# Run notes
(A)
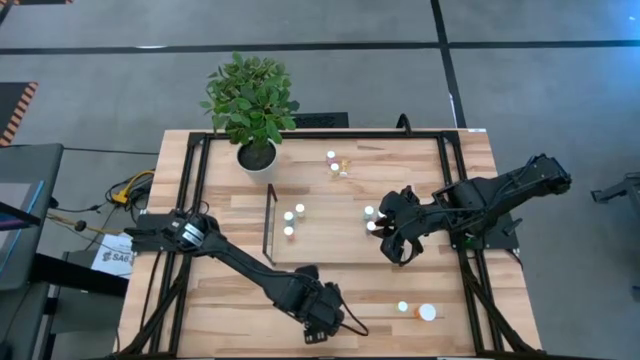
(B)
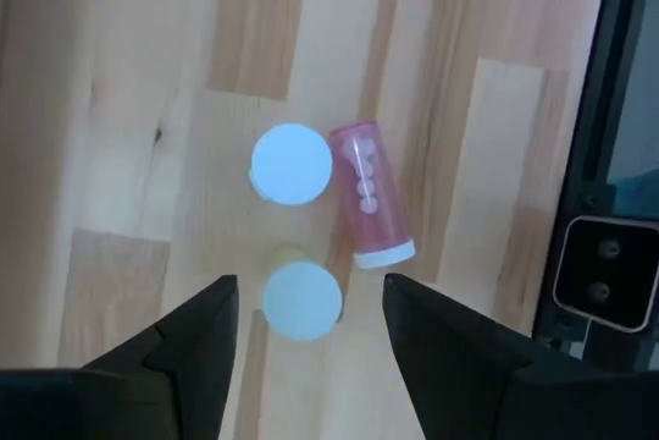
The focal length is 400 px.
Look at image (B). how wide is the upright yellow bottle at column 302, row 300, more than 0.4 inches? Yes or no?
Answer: yes
